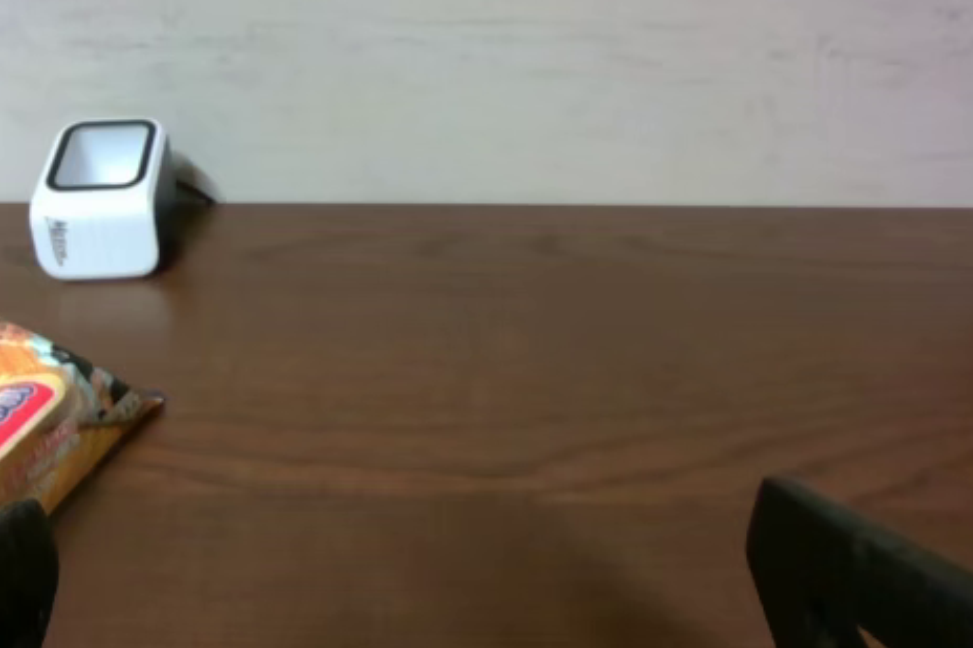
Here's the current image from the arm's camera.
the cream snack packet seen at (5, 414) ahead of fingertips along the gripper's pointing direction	16.5 cm
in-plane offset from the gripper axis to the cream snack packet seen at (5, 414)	16.1 cm to the left, then 8.7 cm down
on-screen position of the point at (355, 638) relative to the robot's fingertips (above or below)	below
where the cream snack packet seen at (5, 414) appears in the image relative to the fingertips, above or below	above
